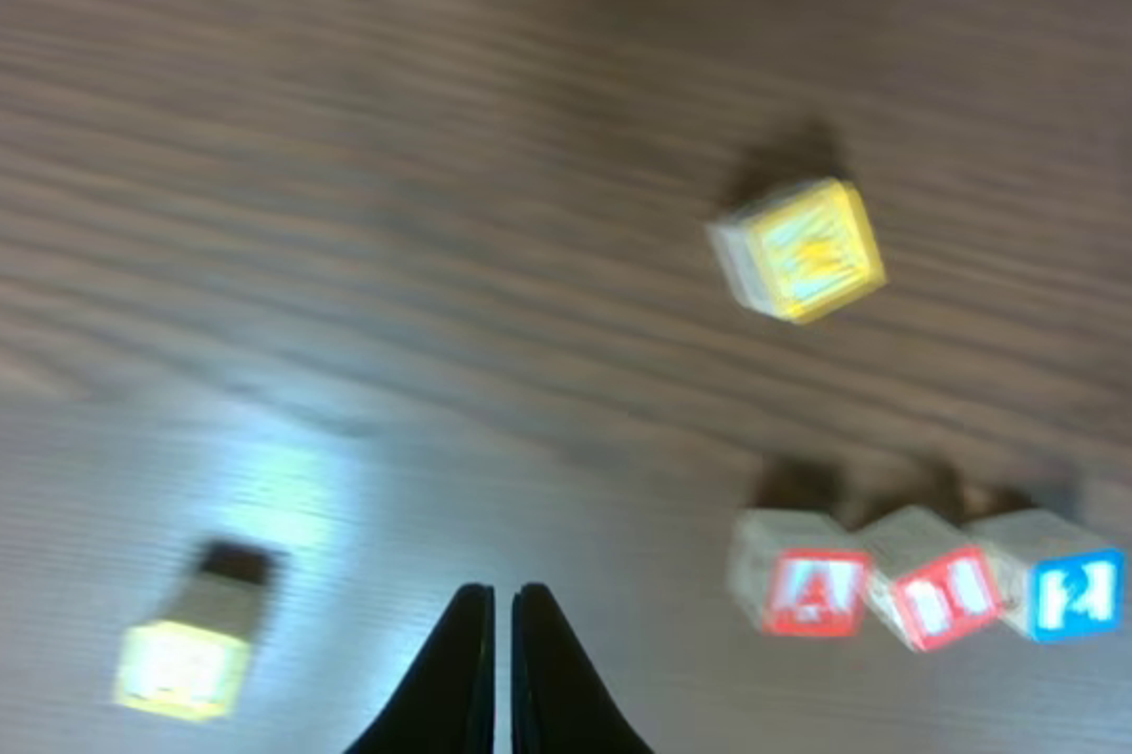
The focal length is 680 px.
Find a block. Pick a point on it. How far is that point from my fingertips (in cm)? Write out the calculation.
Where the fingertips would meet: at (491, 618), depth: about 9.5 cm
Block: at (799, 566), depth: about 21.1 cm
Ahead = object depth - fingertip depth = 21.1 - 9.5 = 11.6 cm
Right of the fingertips: about 9.5 cm
Down from the fingertips: about 2.5 cm
Total distance = sqrt(ahead^2 + right^2 + down^2) = sqrt(11.6^2 + 9.5^2 + 2.5^2) = 15.2 cm
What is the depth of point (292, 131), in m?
0.203
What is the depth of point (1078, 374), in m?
0.233
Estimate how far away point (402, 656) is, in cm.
24.8
